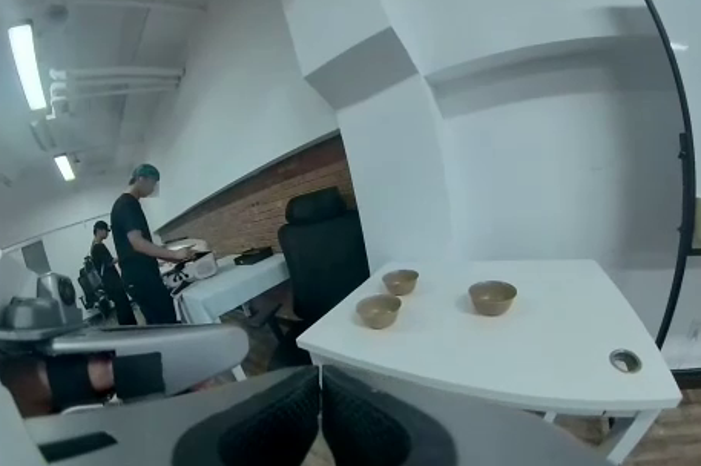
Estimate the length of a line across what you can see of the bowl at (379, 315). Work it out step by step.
Real size ≈ 10.1 cm
Edges: (358, 311), (398, 311)
Size in pixels = 398 - 358 = 40 px
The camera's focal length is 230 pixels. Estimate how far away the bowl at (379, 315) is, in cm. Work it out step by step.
Depth = focal length * real size / size in pixels = 230 * 10.1 / 40 = 58.1 cm
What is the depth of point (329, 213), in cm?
124.9
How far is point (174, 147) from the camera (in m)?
2.411
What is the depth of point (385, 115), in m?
0.823
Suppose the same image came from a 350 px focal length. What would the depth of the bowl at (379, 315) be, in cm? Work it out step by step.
Depth = focal length * real size / size in pixels = 350 * 10.1 / 40 = 88.4 cm
